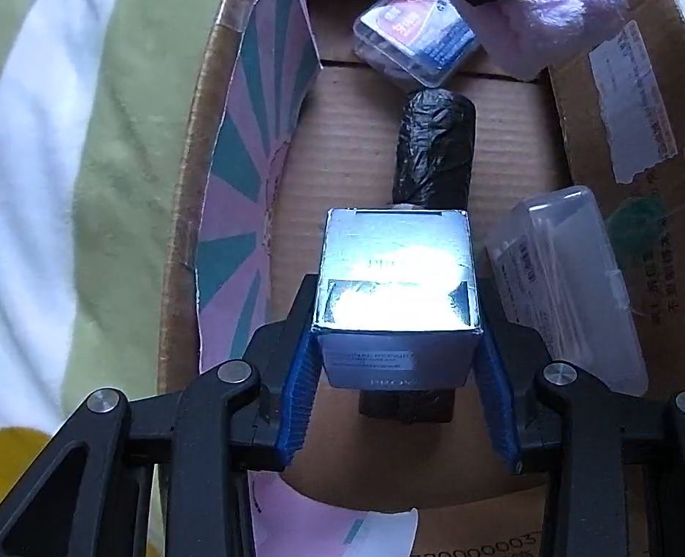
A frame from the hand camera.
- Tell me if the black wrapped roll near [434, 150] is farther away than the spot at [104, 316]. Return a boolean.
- false
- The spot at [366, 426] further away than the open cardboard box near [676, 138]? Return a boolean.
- true
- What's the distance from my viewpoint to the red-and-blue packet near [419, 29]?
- 18.5 cm
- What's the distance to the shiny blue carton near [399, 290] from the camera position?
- 10.3 cm
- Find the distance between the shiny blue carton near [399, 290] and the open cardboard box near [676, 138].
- 13.4 cm
